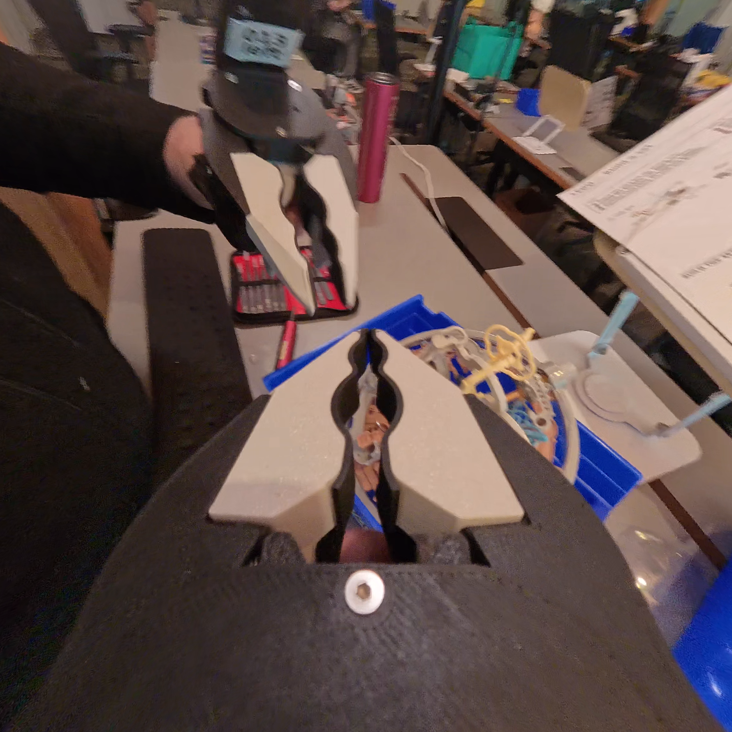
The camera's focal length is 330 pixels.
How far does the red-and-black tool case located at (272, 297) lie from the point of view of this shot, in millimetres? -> Approx. 491 millimetres.
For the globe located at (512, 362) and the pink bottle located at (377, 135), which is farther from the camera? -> The pink bottle.
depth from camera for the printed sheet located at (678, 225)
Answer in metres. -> Approx. 0.346 metres.
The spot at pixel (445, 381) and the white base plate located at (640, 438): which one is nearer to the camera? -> The spot at pixel (445, 381).
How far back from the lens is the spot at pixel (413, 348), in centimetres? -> Approx. 35.8 centimetres.
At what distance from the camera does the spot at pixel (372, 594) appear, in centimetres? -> Approx. 5.2 centimetres.
